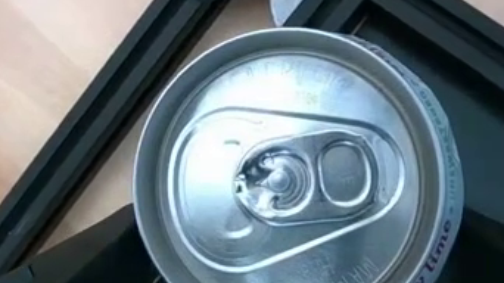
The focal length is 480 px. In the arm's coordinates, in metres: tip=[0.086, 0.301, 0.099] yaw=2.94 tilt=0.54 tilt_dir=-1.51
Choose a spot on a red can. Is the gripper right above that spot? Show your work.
Red can: at (295, 189)
Going straight down, the gripper lands at: (296, 229)
Error right in the image ≈ 0.002 m
Error up in the image ≈ 0.007 m
Image right, in the arm's axes = (cos(yaw), sin(yaw)) = (cos(2.94), sin(2.94)) = (-0.980, 0.200)
Image up, in the arm's axes = (-sin(yaw), cos(yaw)) = (-0.200, -0.980)
Move = error right × image right + error up × image up = 0.002 × (-0.980, 0.200) + 0.007 × (-0.200, -0.980) = (-0.003, -0.006) m
Target = tip + move = (0.086, 0.301) + (-0.003, -0.006) = (0.083, 0.295) m
Distance to move = √((-0.003)² + (-0.006)²) = 0.007 m
Lined up (within 0.02 m)? 0.007 < 0.02, so yes
